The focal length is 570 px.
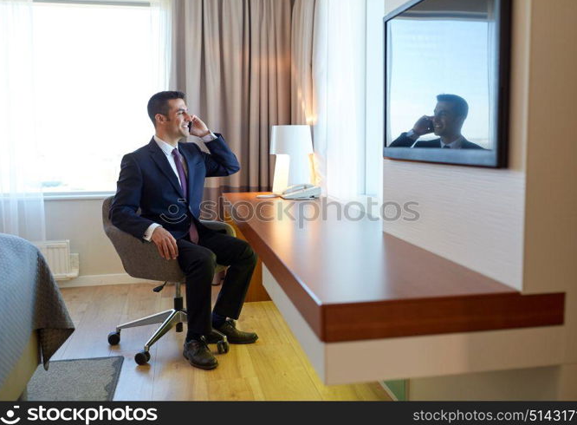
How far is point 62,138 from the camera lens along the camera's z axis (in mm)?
4376

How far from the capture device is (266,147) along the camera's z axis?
4.41 meters

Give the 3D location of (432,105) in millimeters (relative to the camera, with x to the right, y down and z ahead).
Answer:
(419, -311, 1668)

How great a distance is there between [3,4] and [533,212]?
12.9 feet

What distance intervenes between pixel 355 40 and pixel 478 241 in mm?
1961

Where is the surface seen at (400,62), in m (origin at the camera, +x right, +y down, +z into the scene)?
(0.37, -0.50, 1.92)

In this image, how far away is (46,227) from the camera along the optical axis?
4338mm

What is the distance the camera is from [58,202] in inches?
171

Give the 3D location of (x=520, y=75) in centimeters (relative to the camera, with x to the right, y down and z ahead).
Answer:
(51, -30, 126)

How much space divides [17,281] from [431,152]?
1.41 meters

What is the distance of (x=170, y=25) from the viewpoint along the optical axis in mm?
4221

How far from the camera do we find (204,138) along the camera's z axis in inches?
129

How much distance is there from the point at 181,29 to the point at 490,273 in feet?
11.4

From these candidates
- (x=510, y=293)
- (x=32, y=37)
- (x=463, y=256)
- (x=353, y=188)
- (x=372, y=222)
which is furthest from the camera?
(x=32, y=37)

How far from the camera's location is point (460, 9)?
147 cm

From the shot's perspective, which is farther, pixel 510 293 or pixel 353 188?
pixel 353 188

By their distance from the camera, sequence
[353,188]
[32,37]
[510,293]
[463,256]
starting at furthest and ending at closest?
[32,37] > [353,188] > [463,256] > [510,293]

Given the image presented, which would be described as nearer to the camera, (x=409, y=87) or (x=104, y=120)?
(x=409, y=87)

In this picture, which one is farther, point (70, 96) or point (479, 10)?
point (70, 96)

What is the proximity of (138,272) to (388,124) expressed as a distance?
1468 mm

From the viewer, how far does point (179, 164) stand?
3078 millimetres

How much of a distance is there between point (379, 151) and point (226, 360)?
1.33m

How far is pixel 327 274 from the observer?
145 cm
